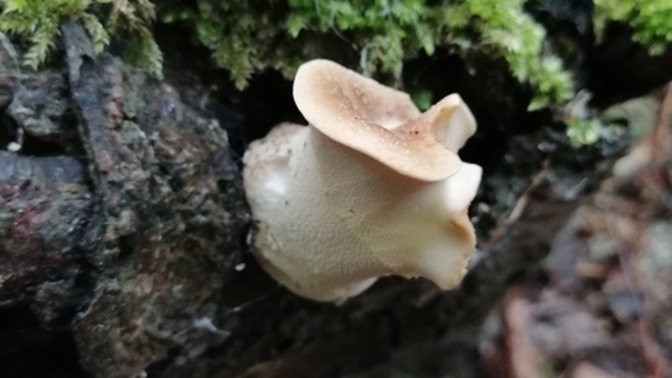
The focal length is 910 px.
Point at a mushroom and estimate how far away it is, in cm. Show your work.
Pixel: (361, 186)
Edges: (249, 203), (479, 172)
Size in pixels = sqrt((479 - 249)^2 + (203 - 172)^2) = 232 px
Physical size ≈ 5.1 cm
Distance = focal length * physical size / size in pixels = 910 * 5.1 / 232 = 20.0 cm
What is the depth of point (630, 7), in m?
0.23
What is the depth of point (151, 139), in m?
0.20
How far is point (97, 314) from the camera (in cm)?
18.4
